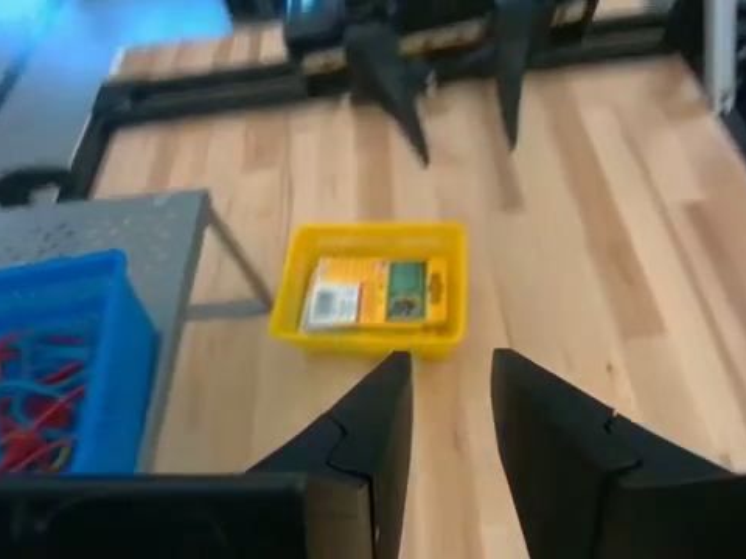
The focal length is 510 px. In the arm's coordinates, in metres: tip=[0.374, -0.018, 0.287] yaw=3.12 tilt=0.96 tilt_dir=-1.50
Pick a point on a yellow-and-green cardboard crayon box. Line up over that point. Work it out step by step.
Yellow-and-green cardboard crayon box: pixel (366, 292)
Spot straight below the gripper: (482, 550)
Offset right in the image ≈ -0.084 m
Offset up in the image ≈ 0.194 m
Image right, in the arm's axes = (cos(yaw), sin(yaw)) = (cos(3.12), sin(3.12)) = (-1.000, 0.022)
Image up, in the arm's axes = (-sin(yaw), cos(yaw)) = (-0.022, -1.000)
Move = offset right × image right + offset up × image up = -0.084 × (-1.000, 0.022) + 0.194 × (-0.022, -1.000) = (0.080, -0.196) m
Target = tip + move = (0.374, -0.018) + (0.080, -0.196) = (0.454, -0.214) m
Distance to move = √(0.080² + (-0.196)²) = 0.212 m
Lined up before moving (within 0.02 m)? 0.212 ≥ 0.02, so no
